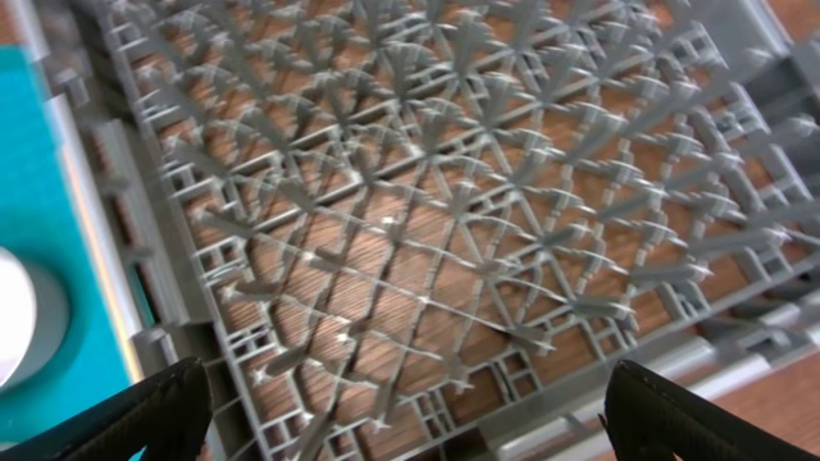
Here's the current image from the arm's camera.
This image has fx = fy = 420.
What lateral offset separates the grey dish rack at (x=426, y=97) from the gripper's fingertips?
right: 14 millimetres
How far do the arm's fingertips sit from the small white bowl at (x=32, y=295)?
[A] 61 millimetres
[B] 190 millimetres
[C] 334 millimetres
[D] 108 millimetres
[C] 334 millimetres
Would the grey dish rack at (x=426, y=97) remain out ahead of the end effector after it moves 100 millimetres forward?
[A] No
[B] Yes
[B] Yes
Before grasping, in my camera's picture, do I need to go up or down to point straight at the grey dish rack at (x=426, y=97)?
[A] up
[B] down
[A] up
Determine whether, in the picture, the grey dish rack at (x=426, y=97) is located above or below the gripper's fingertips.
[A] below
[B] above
[B] above
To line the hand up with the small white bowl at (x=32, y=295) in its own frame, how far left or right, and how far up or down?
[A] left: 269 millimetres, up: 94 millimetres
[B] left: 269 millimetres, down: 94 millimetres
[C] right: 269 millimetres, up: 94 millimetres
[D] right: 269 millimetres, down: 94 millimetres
[B] left: 269 millimetres, down: 94 millimetres
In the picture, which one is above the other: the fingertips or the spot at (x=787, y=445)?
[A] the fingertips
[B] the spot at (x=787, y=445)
[A] the fingertips
